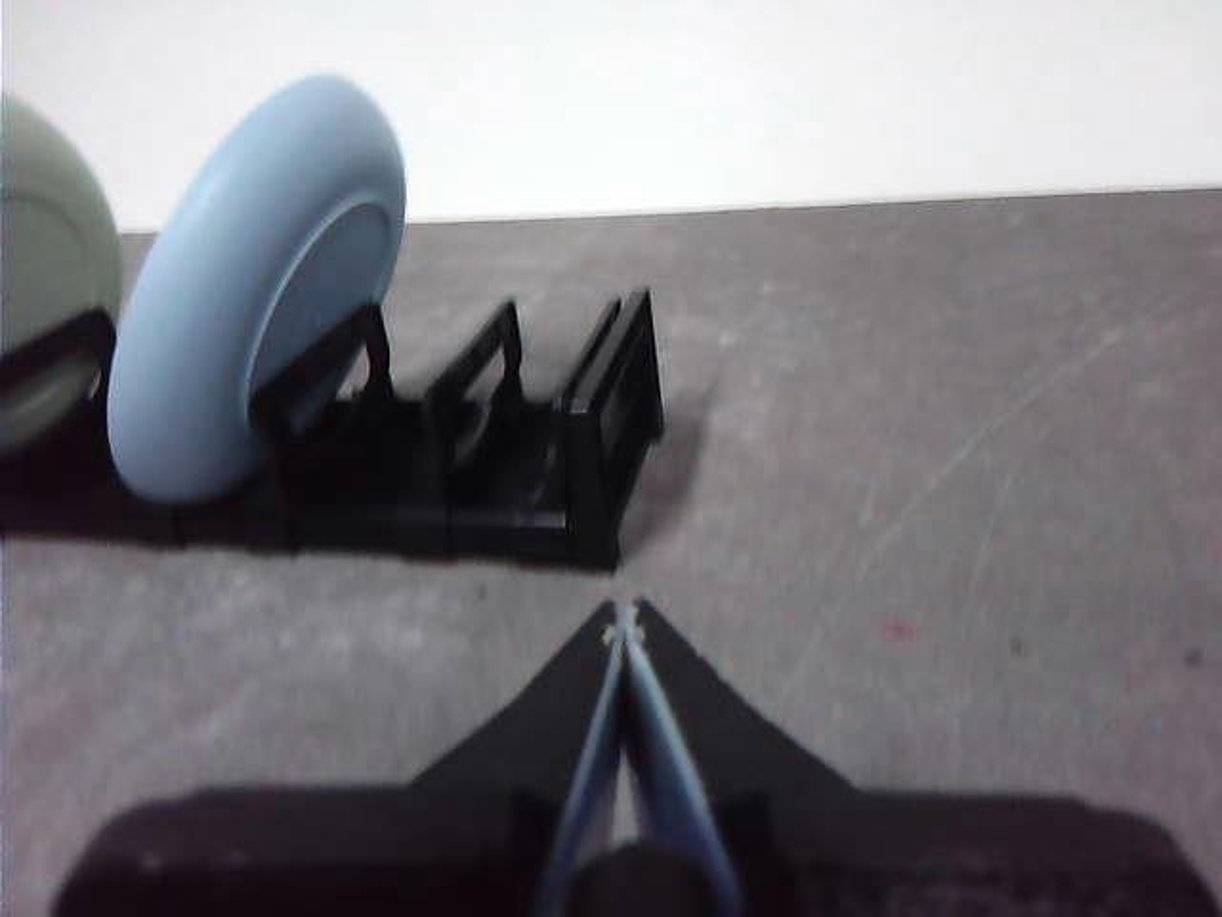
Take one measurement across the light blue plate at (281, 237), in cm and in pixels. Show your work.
Physical span: about 17.6 cm
Opposite edges: (118, 471), (380, 112)
Apparent span = sqrt((380 - 118)^2 + (471 - 112)^2) = 444 px
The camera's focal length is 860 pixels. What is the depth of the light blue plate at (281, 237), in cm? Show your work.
Distance = focal length * physical span / apparent span = 860 * 17.6 / 444 = 34.1 cm
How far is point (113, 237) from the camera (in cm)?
46.8
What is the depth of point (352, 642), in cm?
32.9
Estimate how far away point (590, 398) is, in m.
0.317
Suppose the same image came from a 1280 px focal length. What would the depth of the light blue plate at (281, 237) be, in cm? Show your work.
Distance = focal length * physical span / apparent span = 1280 * 17.6 / 444 = 50.7 cm
